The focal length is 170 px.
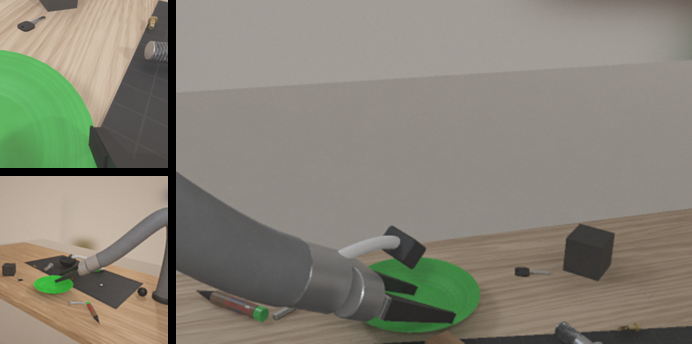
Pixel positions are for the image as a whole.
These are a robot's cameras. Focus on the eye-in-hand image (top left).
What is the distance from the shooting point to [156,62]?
20.5 centimetres

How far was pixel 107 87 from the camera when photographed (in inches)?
6.63

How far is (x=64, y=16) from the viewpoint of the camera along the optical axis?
0.255 m

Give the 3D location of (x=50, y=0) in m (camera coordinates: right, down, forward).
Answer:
(-0.050, -0.127, 0.249)

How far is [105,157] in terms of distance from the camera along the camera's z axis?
2.91 inches

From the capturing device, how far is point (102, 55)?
0.661ft

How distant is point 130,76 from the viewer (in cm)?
18.2

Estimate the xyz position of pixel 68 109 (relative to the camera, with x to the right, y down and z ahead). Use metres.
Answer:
(-0.011, 0.018, 0.120)

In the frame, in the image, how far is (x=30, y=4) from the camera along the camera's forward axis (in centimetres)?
27.1

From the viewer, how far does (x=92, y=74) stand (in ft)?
0.583

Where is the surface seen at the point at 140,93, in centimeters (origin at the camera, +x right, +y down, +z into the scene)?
(4.9, 0.9, 16.7)

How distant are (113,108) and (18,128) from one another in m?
0.079

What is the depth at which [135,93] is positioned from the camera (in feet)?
0.547

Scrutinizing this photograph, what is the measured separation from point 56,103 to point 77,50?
9.5 cm
